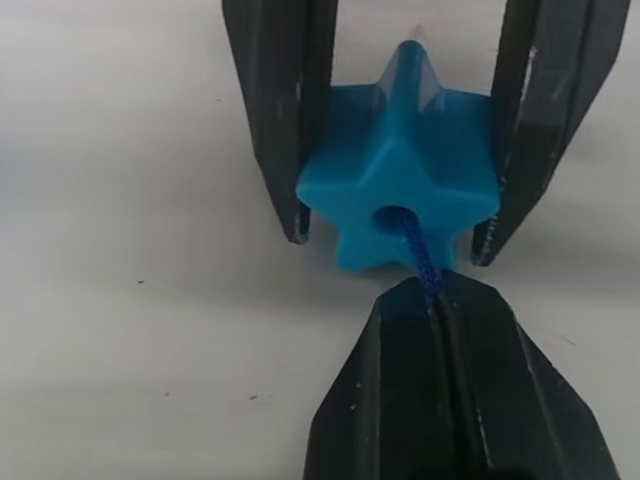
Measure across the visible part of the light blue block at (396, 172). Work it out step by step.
True size ~ 3.5 cm
Endpoints: (336, 251), (459, 91)
Apparent size = sqrt((459 - 336)**2 + (251 - 91)**2) = 202 px
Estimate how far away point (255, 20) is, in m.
0.084
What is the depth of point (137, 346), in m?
0.093
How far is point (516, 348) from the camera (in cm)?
7.1
